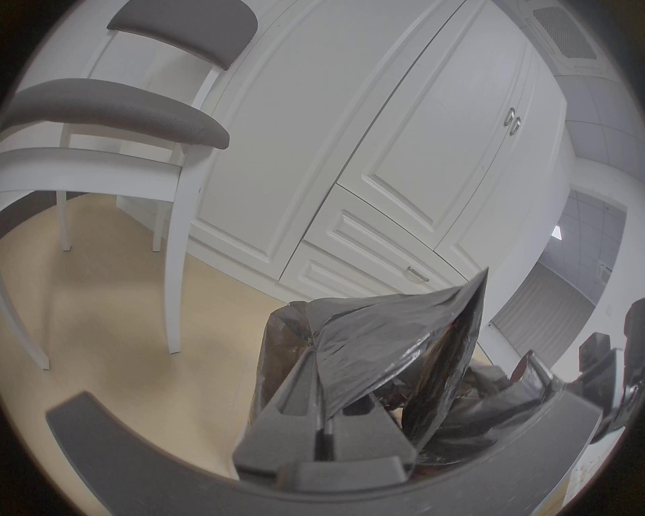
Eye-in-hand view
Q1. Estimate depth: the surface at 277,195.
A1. I'd estimate 17.9 inches.

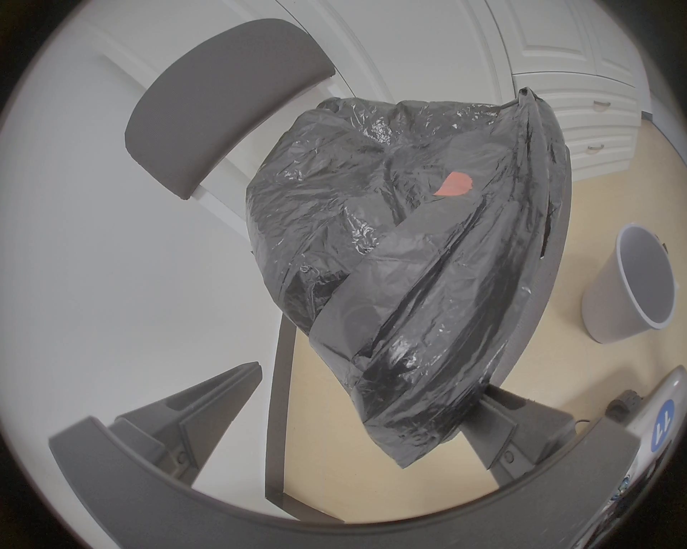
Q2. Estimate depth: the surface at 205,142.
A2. I'd estimate 8.0 inches.

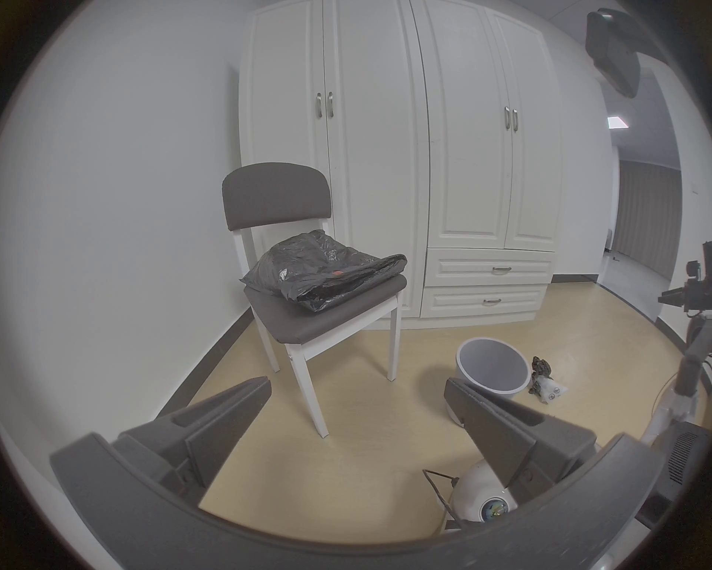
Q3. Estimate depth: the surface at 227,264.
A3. I'd estimate 36.3 inches.

